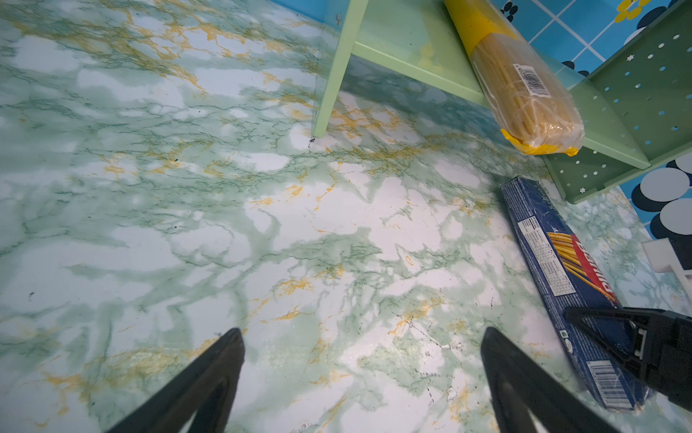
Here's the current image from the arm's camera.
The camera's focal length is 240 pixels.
Q: What depth would a depth sensor at the camera report for point column 103, row 55? Answer in metres. No need to be exact. Leave out the unit.
A: 0.24
Q: How do point column 495, row 229 and point column 450, row 264 compare, which is closer to the camera?
A: point column 450, row 264
Q: How far back from the lens is point column 116, row 88? Answer in metres. No need to be exact. Leave out the unit.
A: 0.23
Q: Depth estimate for point column 257, row 398, please. Answer in metres. No need to be exact. Leave out the unit.
A: 0.17
Q: What distance is point column 89, row 287 from the camera at? Answer in metres. No need to be exact. Leave out the unit.
A: 0.17
